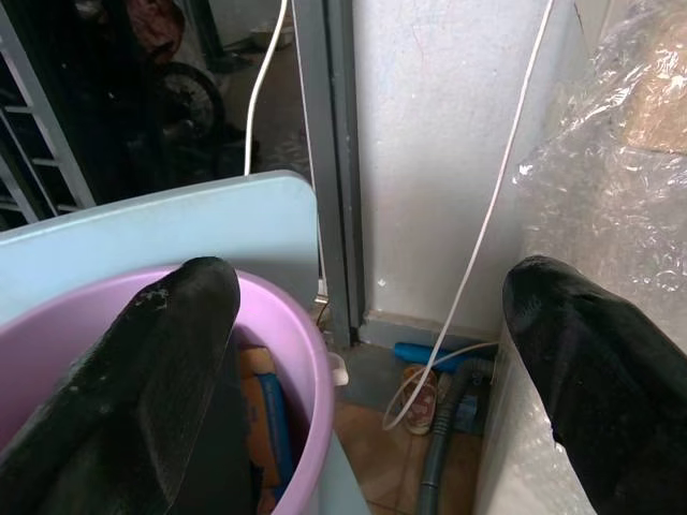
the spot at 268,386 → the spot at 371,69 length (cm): 57.1
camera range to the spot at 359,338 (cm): 112.1
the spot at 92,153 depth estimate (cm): 112.9
